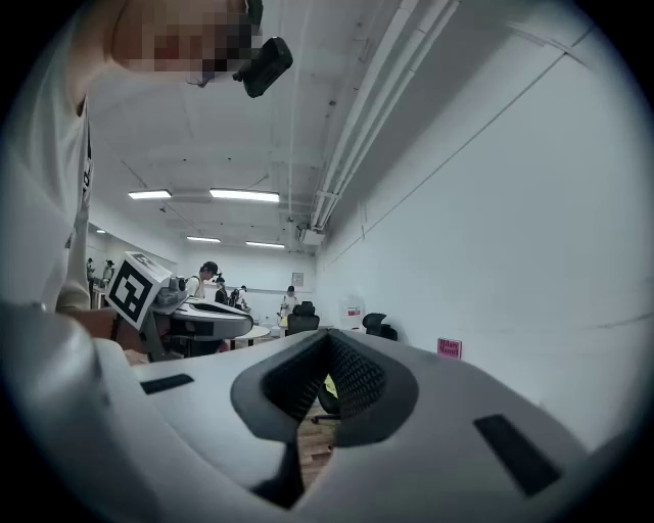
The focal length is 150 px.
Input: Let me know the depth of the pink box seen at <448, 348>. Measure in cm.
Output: 69.8 centimeters.
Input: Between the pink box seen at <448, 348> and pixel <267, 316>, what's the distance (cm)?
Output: 598.1 centimeters.
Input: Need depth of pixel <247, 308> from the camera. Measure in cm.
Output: 539.1 centimeters.
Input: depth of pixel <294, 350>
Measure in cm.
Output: 8.0 centimeters.
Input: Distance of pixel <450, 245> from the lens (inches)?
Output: 32.2 inches.
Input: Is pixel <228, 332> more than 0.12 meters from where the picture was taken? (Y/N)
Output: Y.
